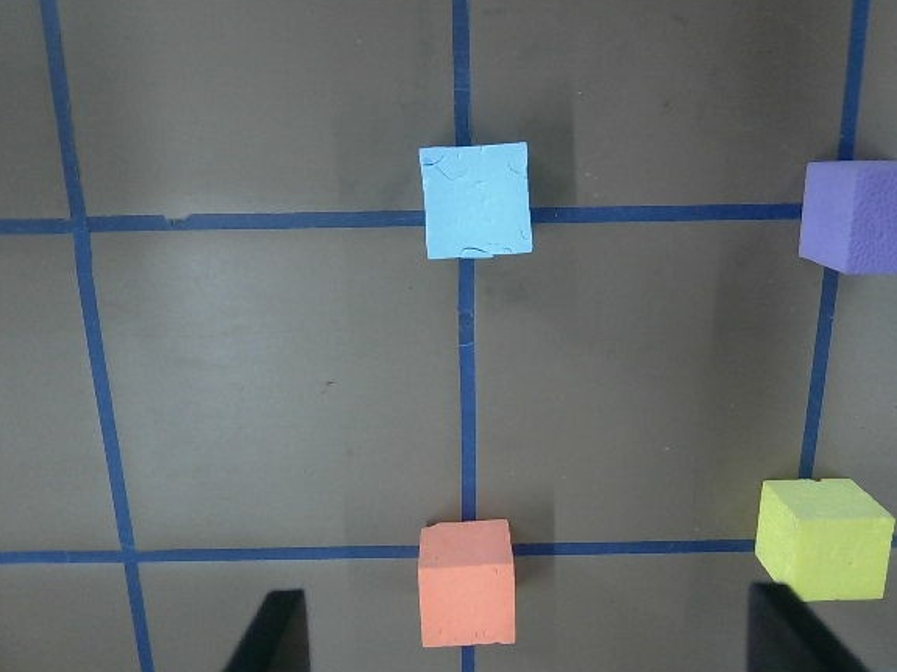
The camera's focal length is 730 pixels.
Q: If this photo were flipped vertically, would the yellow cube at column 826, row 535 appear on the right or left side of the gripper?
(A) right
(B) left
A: A
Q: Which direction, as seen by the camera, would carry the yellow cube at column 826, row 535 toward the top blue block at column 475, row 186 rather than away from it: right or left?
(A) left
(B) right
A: A
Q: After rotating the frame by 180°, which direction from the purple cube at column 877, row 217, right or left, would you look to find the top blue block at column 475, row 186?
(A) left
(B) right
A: B
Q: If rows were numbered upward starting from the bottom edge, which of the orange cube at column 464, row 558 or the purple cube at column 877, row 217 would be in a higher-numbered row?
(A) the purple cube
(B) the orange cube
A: A
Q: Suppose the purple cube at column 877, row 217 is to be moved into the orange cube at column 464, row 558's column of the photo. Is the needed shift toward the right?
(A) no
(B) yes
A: A
